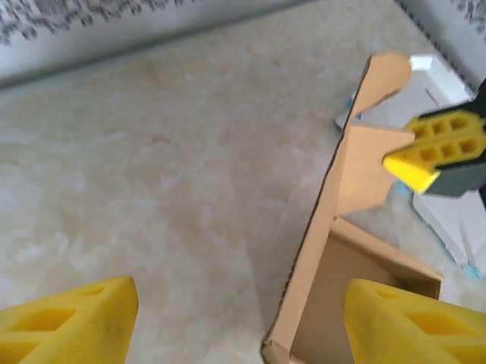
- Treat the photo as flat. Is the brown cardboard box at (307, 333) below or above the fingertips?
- below
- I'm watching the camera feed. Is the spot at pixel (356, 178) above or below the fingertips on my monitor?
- above
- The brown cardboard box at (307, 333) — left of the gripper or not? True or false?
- false
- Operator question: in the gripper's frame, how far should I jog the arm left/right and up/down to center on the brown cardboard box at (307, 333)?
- right 7.3 cm and down 21.2 cm
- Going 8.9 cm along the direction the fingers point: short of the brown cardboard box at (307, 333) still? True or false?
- true
